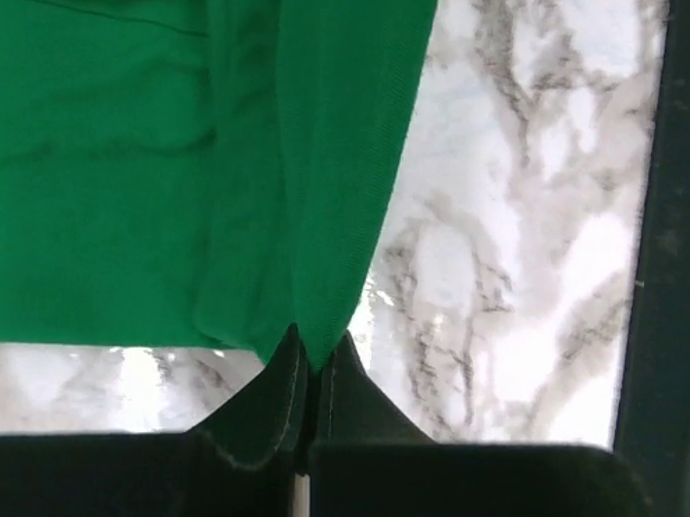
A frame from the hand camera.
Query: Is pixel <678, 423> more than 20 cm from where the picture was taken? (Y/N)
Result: Y
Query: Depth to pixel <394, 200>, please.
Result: Roughly 21.3 cm
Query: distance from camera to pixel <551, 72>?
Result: Roughly 22.2 cm
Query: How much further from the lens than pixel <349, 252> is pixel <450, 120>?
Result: Roughly 9.0 cm
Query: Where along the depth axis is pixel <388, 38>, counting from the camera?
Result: Roughly 12.0 cm
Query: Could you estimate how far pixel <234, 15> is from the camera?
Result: Roughly 17.1 cm
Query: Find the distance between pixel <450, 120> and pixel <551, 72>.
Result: Roughly 4.9 cm
